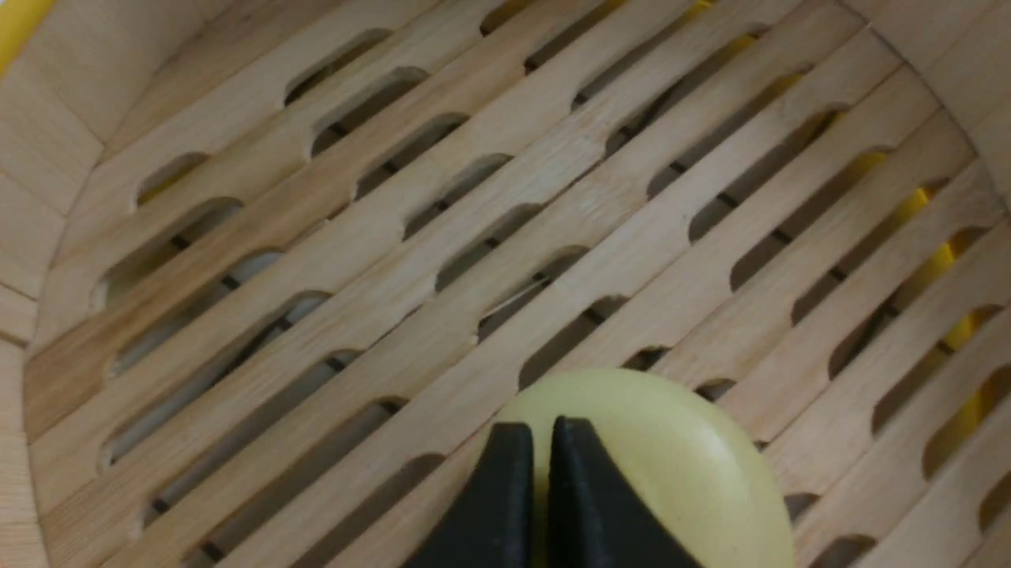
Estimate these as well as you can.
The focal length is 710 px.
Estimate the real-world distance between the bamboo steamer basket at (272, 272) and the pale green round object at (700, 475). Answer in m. 0.099
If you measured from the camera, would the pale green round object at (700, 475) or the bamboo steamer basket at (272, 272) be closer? pale green round object
